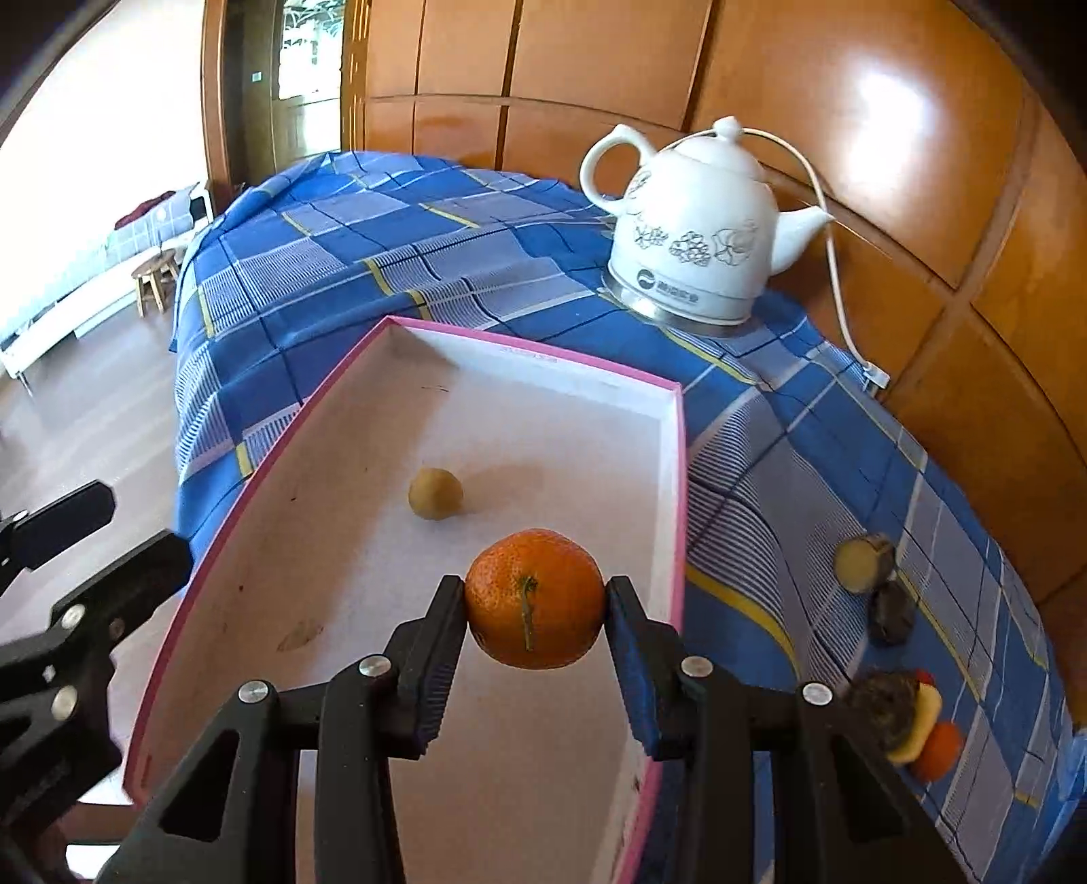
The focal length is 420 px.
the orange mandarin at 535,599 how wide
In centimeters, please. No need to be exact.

I'd put it at 4 cm.

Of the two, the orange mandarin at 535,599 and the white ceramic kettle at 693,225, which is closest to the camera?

Going with the orange mandarin.

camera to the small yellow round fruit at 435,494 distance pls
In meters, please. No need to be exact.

Estimated at 0.18 m.

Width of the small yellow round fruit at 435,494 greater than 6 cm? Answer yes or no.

No.

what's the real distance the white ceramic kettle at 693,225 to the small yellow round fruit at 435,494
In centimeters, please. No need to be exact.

My estimate is 28 cm.

